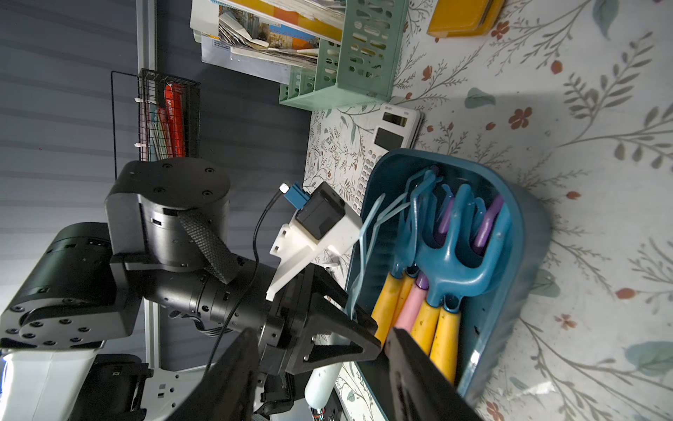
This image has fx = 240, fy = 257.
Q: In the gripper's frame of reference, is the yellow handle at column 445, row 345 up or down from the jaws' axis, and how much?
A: down by 11.9 cm
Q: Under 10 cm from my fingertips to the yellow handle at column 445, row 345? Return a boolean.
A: false
